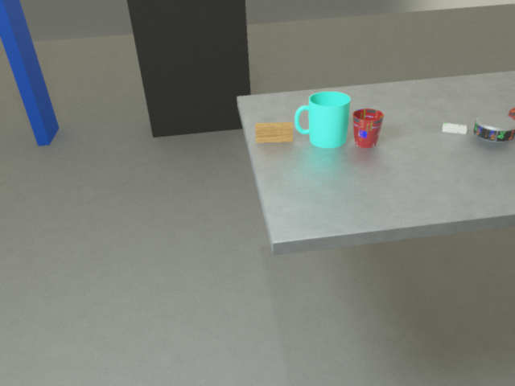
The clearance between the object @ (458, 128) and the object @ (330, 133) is 0.225 m.
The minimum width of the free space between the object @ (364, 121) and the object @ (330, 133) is 0.008 m.
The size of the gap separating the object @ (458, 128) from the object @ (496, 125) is 0.015 m.
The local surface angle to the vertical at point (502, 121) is 90 degrees.
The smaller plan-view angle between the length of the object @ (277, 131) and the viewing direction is 86 degrees.
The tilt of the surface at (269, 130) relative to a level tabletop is 89 degrees.
